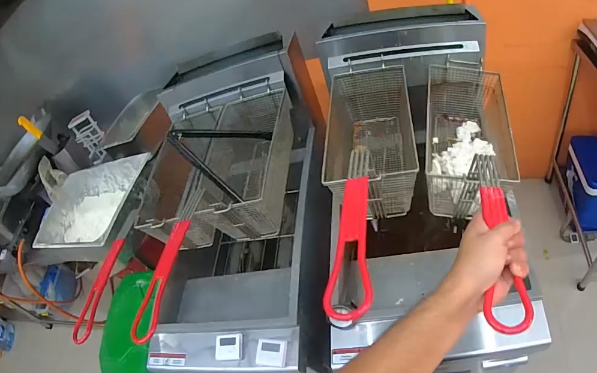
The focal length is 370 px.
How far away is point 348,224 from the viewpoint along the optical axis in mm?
417

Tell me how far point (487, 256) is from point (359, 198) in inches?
6.79

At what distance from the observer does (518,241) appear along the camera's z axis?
1.102ft

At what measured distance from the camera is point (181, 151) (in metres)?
0.778

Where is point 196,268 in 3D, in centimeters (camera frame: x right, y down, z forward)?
(-29.7, 21.5, 100.5)

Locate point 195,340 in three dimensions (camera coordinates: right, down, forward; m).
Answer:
(-0.239, 0.310, 0.724)

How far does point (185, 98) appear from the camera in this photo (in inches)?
37.89

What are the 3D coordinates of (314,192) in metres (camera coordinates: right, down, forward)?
(0.038, 0.015, 0.864)

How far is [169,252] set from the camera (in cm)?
52.2

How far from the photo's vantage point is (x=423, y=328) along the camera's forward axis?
0.317m

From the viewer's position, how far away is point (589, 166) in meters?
1.188

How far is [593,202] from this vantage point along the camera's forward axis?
1207 mm

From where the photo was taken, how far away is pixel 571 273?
125.7 centimetres
